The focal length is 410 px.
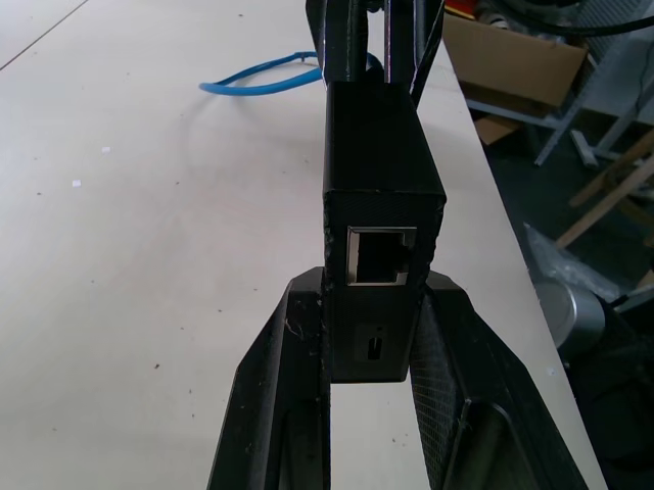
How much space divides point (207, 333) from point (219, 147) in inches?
5.70

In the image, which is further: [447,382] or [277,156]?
[277,156]

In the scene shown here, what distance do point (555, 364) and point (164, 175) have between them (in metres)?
0.246

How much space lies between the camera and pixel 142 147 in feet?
0.883

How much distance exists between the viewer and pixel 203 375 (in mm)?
177

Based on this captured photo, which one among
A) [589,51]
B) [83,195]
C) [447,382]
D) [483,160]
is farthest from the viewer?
[589,51]

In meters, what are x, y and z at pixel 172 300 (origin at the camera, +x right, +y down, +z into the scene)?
(-0.076, 0.026, 0.199)

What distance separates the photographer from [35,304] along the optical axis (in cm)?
18.7

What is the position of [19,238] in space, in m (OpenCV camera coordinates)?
(-0.161, -0.005, 0.209)

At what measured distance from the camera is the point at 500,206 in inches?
10.69

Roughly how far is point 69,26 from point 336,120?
1.295 feet

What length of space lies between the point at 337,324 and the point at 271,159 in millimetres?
215

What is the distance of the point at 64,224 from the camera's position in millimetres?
219

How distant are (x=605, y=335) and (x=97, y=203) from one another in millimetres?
416

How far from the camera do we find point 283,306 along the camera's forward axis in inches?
2.99

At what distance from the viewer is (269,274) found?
0.217 m

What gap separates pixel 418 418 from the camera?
86 millimetres

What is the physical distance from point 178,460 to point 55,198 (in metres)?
0.166

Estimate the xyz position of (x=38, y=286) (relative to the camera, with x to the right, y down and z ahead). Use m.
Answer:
(-0.139, 0.018, 0.193)

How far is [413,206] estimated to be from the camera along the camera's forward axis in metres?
0.072

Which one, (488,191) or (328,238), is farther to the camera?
(488,191)

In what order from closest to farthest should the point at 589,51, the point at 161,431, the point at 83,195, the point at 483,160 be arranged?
1. the point at 161,431
2. the point at 83,195
3. the point at 483,160
4. the point at 589,51

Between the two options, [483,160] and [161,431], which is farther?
[483,160]
